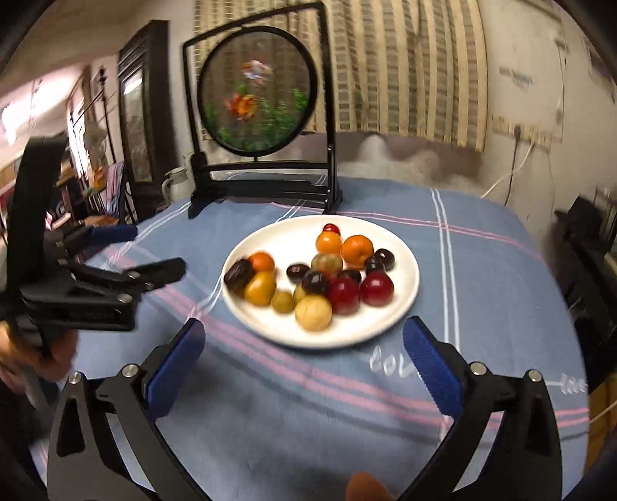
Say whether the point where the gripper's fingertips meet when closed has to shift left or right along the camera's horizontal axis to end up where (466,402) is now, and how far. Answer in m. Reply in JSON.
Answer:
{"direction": "right", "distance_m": 0.049}

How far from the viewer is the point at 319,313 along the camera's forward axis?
229 mm

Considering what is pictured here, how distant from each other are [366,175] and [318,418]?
106.2cm

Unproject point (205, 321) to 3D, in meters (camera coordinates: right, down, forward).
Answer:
(-0.125, 0.086, 0.268)

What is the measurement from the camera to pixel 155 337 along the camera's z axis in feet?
0.806

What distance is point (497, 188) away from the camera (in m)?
0.757

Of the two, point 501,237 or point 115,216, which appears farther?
point 115,216

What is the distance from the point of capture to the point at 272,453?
5.61 inches

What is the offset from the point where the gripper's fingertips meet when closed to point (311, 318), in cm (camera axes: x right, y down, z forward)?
(0.4, 3.0, 10.0)

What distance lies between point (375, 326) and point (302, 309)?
0.254 ft

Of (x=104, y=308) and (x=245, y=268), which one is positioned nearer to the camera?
(x=104, y=308)

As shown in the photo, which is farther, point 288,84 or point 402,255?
point 288,84

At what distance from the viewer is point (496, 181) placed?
0.764 metres

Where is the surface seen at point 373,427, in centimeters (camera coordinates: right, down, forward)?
(5.7, 14.7, 15.3)

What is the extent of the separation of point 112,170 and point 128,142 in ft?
0.960

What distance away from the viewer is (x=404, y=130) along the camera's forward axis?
31.38 inches

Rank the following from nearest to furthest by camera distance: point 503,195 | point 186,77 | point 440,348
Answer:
1. point 440,348
2. point 186,77
3. point 503,195

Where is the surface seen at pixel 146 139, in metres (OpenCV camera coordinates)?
(-1.078, -0.763, 1.204)

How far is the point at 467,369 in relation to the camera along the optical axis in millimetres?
61

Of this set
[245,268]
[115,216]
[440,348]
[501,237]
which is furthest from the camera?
[115,216]

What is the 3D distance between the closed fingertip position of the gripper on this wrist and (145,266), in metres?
0.109

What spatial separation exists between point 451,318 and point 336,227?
0.221 meters

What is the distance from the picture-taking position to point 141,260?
1.270 ft

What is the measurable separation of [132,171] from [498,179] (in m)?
2.372

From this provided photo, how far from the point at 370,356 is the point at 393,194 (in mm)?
405

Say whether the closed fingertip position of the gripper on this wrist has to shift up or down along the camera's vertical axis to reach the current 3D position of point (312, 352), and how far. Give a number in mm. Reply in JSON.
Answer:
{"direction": "down", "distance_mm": 66}

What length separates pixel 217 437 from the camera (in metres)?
0.153
